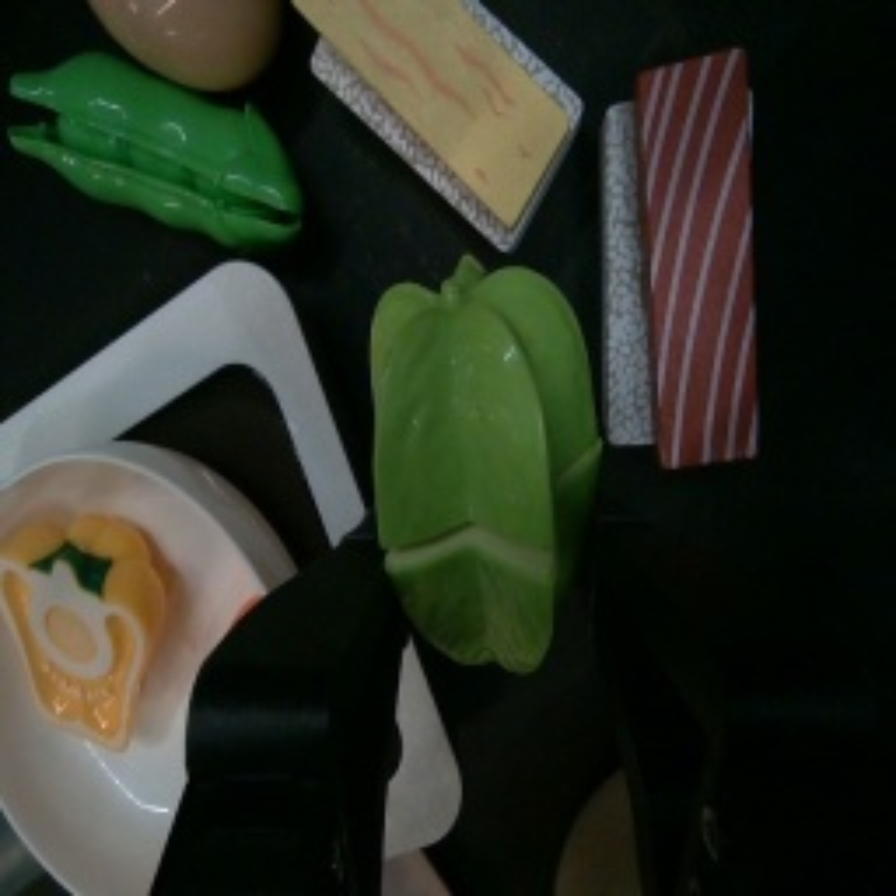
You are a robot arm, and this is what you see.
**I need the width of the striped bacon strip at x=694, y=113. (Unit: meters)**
0.024 meters

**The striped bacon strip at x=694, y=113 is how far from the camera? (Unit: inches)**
5.2 inches

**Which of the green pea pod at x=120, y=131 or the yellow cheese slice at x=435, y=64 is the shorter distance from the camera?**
the yellow cheese slice

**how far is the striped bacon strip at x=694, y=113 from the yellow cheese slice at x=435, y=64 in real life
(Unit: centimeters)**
6.4 centimeters

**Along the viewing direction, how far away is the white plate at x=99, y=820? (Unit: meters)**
0.173 meters

